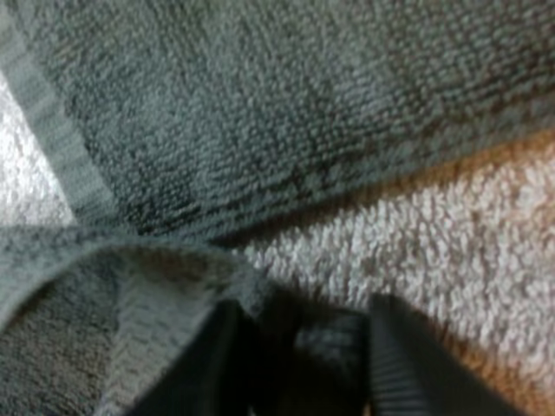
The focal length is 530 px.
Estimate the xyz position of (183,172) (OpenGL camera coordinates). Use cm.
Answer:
(-2.3, 1.0, -12.1)

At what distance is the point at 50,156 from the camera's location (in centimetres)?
13.5

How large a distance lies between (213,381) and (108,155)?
0.070 m

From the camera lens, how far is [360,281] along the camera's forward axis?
4.46 inches

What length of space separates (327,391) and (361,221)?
3.5 cm

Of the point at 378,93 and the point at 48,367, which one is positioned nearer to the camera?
the point at 378,93

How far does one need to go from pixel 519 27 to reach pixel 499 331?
0.188 ft

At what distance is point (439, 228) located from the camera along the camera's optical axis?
4.11 inches

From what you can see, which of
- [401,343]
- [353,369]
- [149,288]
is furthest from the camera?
[149,288]

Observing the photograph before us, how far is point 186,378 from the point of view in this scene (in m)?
0.080

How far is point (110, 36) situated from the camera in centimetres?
11.9

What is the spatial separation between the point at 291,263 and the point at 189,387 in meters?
0.047

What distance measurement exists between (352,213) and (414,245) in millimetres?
14

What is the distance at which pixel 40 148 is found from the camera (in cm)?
13.6

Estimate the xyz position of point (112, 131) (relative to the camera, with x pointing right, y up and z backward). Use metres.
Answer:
(-0.040, 0.020, -0.125)

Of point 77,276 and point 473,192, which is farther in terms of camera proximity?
point 77,276

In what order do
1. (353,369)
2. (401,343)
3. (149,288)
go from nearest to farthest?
(401,343) < (353,369) < (149,288)

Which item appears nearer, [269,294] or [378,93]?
[378,93]

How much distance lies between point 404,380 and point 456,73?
5.5cm

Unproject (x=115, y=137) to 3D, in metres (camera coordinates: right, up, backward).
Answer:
(-0.040, 0.019, -0.125)

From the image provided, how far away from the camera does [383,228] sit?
10.9cm

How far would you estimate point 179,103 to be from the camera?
11.7cm

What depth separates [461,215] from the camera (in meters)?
0.102
